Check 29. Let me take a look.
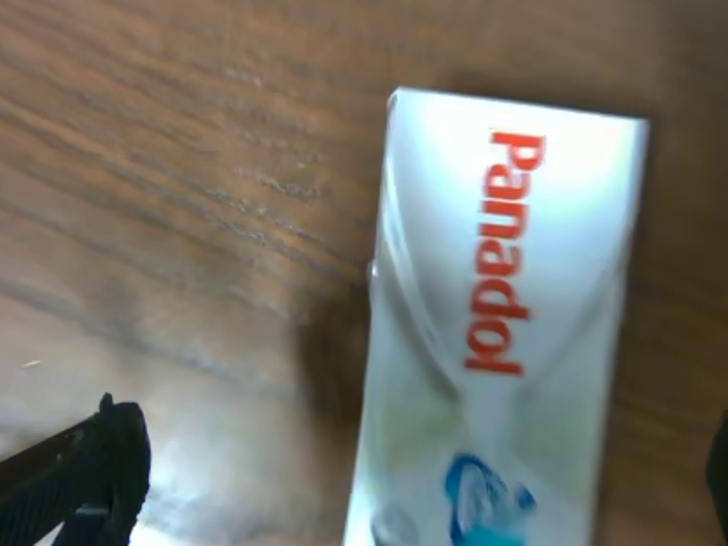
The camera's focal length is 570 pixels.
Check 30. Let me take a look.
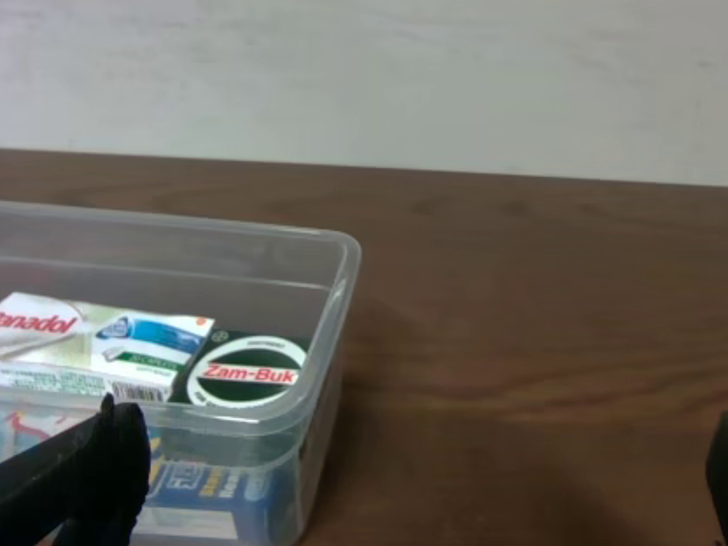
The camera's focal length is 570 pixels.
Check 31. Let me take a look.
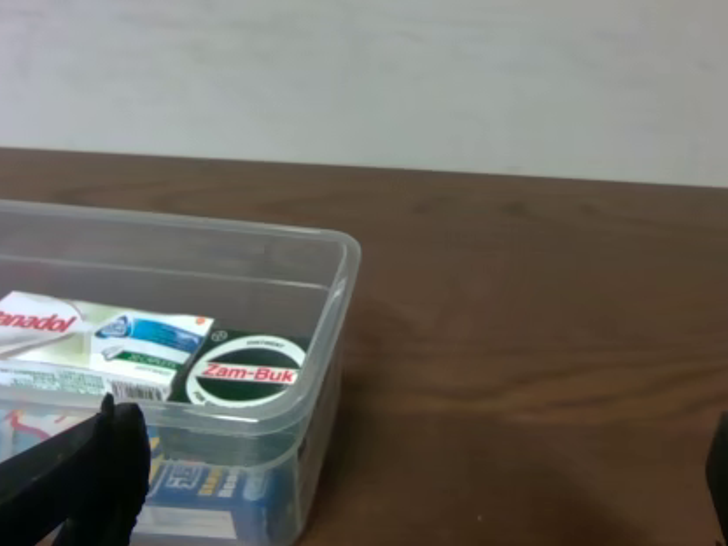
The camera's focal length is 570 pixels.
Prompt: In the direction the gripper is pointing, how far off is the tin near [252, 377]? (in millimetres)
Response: Looks like 146 mm.

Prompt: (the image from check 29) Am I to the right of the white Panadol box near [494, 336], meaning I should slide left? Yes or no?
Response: No.

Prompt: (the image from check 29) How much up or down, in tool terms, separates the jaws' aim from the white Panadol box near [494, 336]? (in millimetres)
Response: Jog 8 mm up.

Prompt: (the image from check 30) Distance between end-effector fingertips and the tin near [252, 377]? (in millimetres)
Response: approx 195 mm

